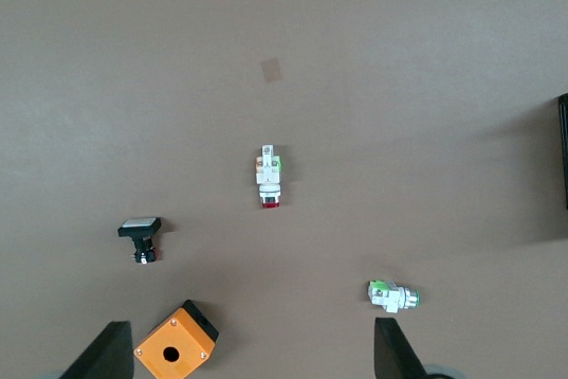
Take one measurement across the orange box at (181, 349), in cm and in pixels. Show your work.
Real size ≈ 7.4 cm
Opposite edges: (159, 324), (197, 367)
Size in the image = √((197 - 159)² + (367 - 324)²) = 57 px
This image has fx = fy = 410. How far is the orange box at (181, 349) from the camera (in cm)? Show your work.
Distance = focal length · real size / size in the image = 410 · 7.4 / 57 = 53.2 cm
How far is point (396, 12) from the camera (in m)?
0.532
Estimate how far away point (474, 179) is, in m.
0.545
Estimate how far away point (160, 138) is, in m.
0.568
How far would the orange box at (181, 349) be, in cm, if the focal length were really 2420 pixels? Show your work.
Distance = focal length · real size / size in the image = 2420 · 7.4 / 57 = 314.2 cm
